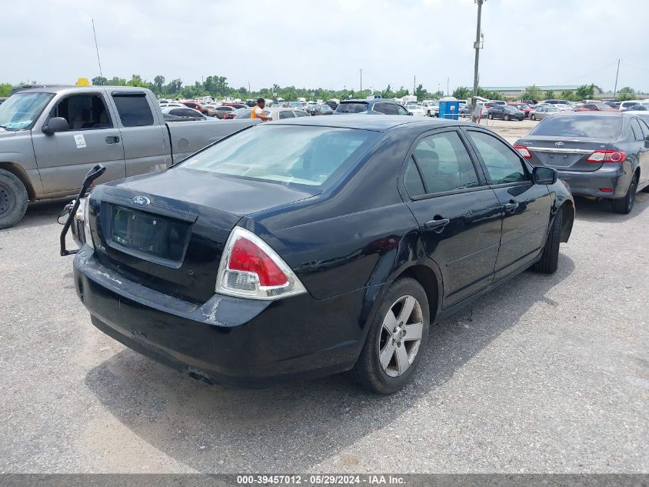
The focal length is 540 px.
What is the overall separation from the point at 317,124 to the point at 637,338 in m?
2.96

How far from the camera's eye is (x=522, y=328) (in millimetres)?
4296

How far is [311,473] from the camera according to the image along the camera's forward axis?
2.59m

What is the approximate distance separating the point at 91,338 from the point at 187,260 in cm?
182

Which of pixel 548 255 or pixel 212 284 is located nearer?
pixel 212 284

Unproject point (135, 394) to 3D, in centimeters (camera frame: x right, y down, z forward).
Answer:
(-115, 92, 326)

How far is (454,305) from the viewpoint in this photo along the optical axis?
3784mm

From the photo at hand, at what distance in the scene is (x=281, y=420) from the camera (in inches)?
119

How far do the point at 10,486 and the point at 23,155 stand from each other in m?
5.82

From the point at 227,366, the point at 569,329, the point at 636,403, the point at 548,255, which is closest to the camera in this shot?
the point at 227,366

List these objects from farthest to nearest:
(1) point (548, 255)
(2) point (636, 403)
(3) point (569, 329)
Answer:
(1) point (548, 255) → (3) point (569, 329) → (2) point (636, 403)

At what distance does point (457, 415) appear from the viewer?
3083mm

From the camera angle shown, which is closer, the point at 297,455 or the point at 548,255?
the point at 297,455

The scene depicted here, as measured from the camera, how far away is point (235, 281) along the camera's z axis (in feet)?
8.34

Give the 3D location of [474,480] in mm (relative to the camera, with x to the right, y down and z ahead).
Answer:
(721, 1136, 2574)

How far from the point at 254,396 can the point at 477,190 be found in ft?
7.02

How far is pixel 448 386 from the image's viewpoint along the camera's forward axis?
3.40 m

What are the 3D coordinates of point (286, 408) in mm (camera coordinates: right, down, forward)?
(-224, 966, 3151)

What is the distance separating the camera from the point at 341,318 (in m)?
2.76

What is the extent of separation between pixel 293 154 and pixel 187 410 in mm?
1715

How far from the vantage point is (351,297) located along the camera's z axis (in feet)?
9.18

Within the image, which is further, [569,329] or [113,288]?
[569,329]

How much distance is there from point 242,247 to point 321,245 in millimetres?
396
